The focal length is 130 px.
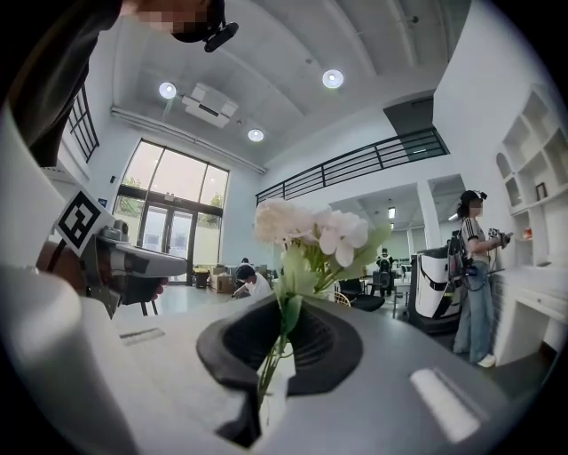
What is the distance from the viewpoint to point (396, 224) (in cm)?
497.1

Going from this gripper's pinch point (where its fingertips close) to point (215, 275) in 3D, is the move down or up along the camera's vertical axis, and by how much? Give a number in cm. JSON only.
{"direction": "down", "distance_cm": 145.4}

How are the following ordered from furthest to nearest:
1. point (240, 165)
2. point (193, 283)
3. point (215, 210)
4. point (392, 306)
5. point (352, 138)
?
1. point (240, 165)
2. point (215, 210)
3. point (193, 283)
4. point (352, 138)
5. point (392, 306)

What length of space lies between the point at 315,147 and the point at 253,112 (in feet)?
8.548

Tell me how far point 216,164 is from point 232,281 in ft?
14.311

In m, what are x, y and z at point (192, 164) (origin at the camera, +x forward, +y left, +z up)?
(4.049, 3.389, 2.266)

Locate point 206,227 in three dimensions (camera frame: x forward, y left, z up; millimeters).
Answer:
(4349, 2793, -1)

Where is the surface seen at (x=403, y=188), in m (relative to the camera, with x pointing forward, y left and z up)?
(2.194, -2.456, 0.794)

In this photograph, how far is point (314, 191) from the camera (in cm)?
357.3

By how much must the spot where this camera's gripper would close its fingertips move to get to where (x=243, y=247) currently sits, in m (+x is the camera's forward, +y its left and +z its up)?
(4.860, 1.583, -0.731)

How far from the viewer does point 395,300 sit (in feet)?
6.324

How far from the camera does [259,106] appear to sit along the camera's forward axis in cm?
365.6

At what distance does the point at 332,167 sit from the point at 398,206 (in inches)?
99.18

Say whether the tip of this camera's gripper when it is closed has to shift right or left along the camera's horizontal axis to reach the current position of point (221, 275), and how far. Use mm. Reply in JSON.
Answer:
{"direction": "left", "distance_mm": 1919}

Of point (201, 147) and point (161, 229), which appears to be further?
point (201, 147)

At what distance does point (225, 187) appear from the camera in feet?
16.058

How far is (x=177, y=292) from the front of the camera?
2.905 metres

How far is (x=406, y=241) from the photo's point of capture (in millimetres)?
4714

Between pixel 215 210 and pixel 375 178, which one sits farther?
pixel 215 210

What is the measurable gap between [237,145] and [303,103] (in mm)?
3012

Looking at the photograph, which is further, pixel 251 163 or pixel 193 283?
pixel 251 163

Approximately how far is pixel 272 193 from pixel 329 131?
294.8cm

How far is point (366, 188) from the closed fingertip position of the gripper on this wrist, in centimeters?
320.8

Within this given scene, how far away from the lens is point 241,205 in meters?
5.122

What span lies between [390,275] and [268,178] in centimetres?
560.0

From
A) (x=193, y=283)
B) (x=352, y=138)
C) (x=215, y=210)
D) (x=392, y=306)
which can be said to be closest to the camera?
(x=392, y=306)

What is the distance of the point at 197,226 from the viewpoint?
413.2 cm
